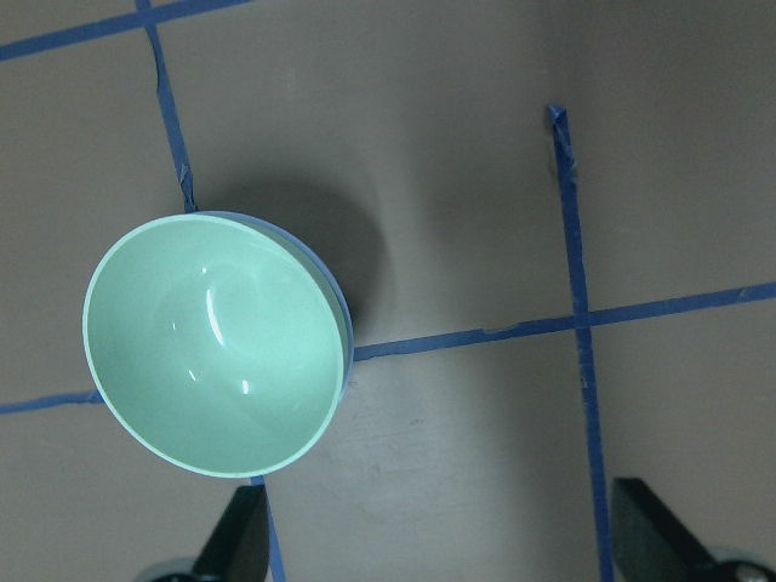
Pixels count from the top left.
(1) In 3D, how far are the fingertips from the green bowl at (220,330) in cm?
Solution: 26.4
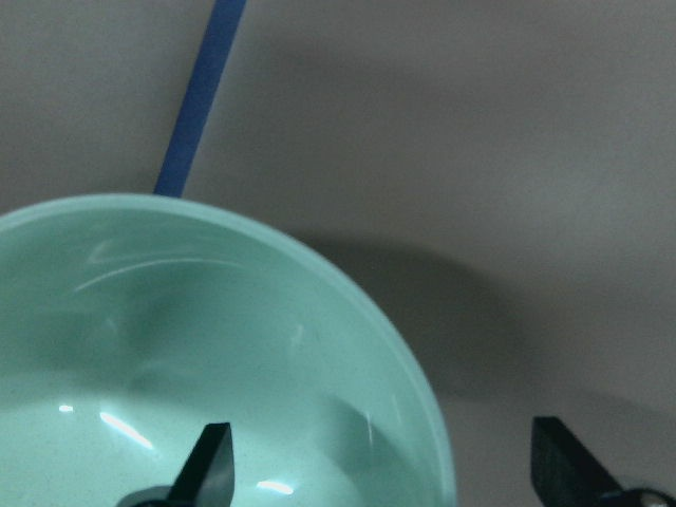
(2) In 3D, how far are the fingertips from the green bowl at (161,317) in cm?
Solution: 9.0
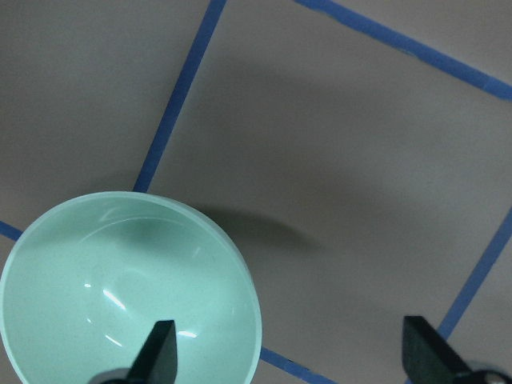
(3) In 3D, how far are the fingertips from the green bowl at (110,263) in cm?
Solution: 14.7
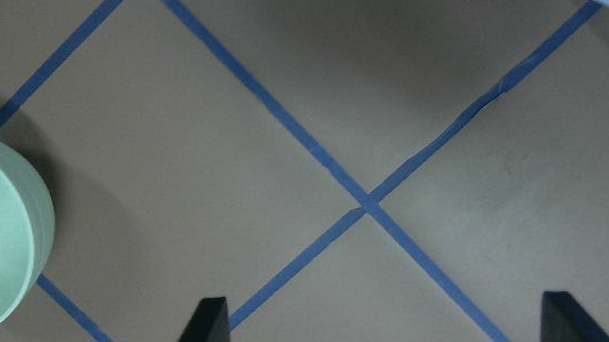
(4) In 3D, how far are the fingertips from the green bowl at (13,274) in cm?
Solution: 34.9
